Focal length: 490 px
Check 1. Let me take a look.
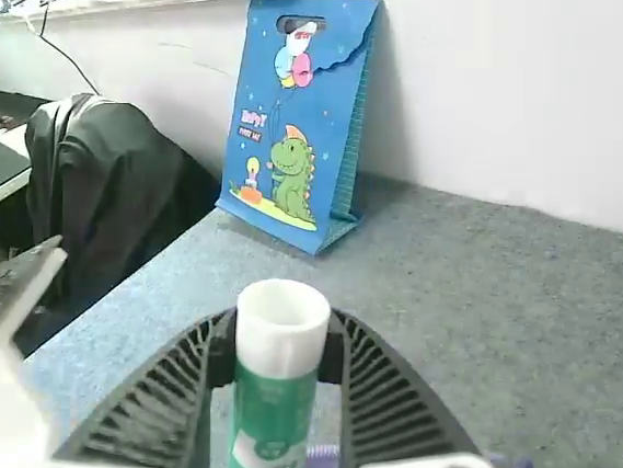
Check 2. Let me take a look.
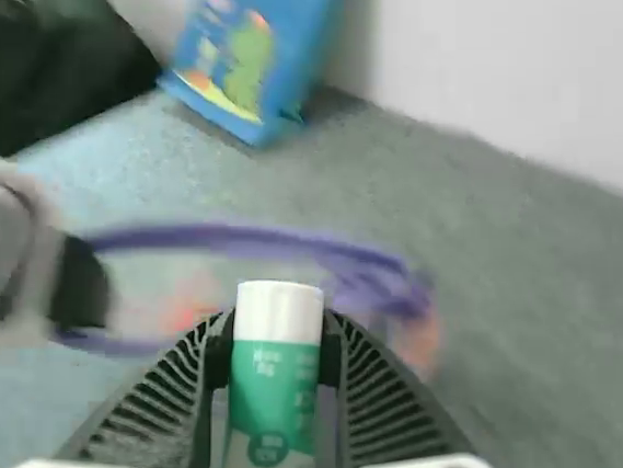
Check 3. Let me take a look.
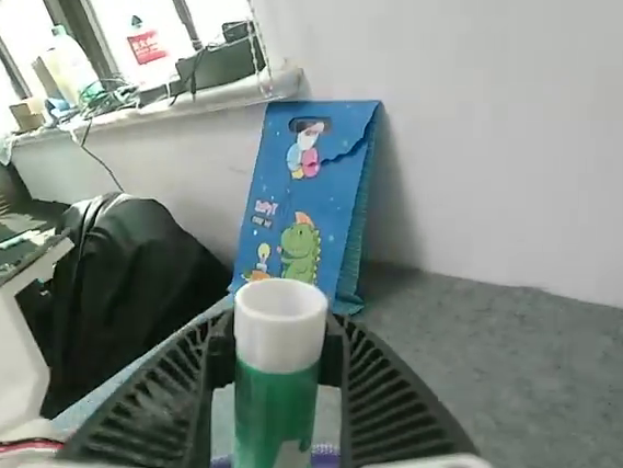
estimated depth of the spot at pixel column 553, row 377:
40 cm
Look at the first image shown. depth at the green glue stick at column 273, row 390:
11 cm
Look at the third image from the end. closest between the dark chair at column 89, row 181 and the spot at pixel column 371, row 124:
the spot at pixel column 371, row 124
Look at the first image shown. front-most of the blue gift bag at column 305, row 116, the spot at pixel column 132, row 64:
the blue gift bag at column 305, row 116
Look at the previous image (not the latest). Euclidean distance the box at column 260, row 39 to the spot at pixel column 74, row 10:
32 cm
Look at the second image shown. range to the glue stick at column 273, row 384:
11 cm
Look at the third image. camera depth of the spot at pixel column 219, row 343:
11 cm
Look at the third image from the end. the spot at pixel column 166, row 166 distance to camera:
77 cm
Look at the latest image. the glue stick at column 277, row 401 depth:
11 cm
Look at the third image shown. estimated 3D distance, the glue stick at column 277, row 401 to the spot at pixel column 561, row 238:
42 cm
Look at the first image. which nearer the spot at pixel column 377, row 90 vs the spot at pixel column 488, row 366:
the spot at pixel column 488, row 366
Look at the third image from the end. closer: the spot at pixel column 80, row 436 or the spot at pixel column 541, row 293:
the spot at pixel column 80, row 436
